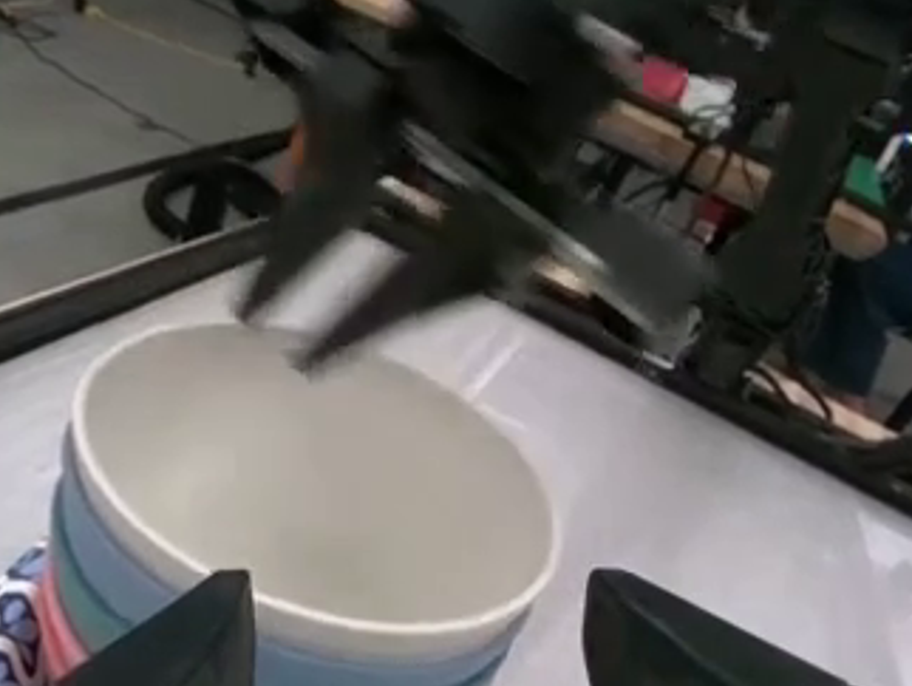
### What is the distance between the camera and the cream bowl at 304,494, in centimetres? Number only.
30.9

### Tell me if the cream bowl at 304,494 is further right than the fingers.
No.

